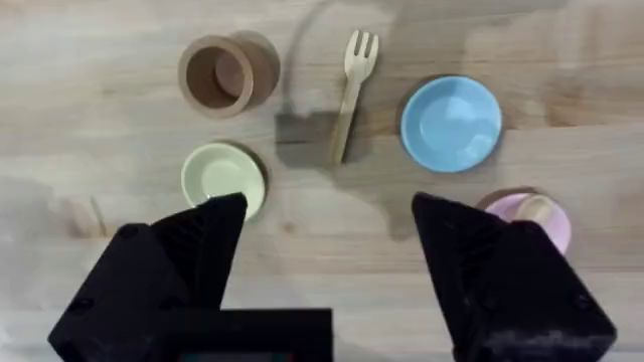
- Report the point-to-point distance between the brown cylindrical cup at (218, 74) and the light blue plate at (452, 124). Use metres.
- approx. 0.197 metres
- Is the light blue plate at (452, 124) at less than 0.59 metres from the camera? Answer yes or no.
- yes
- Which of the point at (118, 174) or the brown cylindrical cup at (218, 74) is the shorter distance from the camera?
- the brown cylindrical cup at (218, 74)
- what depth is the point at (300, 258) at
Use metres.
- approx. 0.365 metres
